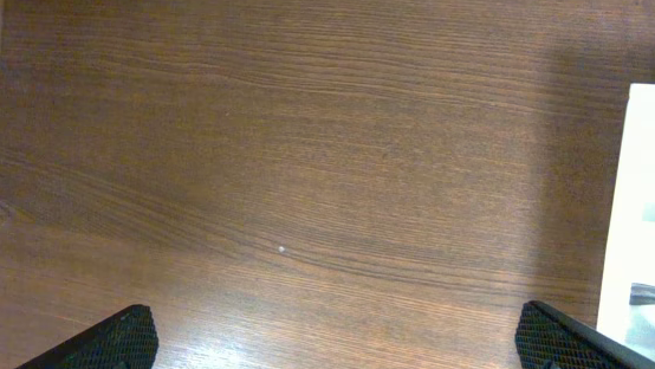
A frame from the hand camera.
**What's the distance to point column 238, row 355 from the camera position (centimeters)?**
About 37.8 cm.

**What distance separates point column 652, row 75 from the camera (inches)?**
About 11.8 in.

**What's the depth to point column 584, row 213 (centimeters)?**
About 31.2 cm.

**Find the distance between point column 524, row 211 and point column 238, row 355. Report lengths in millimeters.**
About 300 mm.

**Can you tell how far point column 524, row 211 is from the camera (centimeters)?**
About 32.2 cm.

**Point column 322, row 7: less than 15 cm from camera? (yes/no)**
No.

